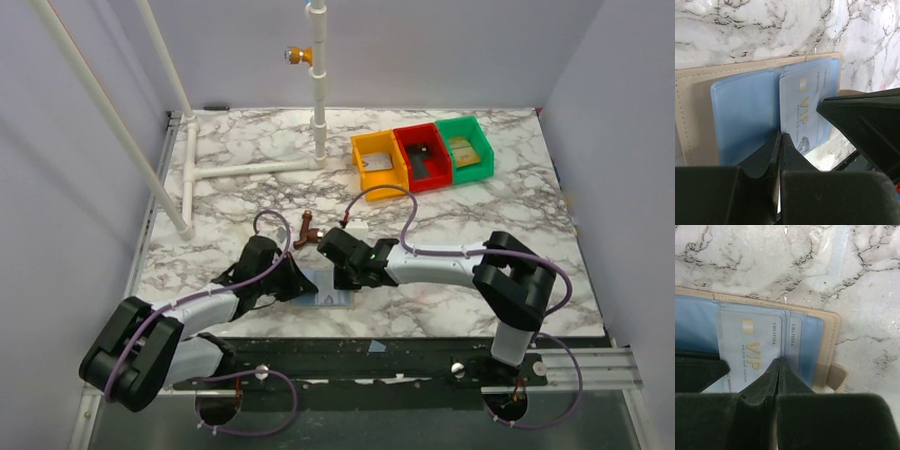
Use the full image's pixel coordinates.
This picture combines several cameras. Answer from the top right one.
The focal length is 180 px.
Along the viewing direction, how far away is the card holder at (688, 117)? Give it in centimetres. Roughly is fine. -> 10
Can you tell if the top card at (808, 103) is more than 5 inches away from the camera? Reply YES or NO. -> YES
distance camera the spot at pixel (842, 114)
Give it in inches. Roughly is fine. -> 6
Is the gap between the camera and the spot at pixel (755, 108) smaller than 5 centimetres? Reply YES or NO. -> NO
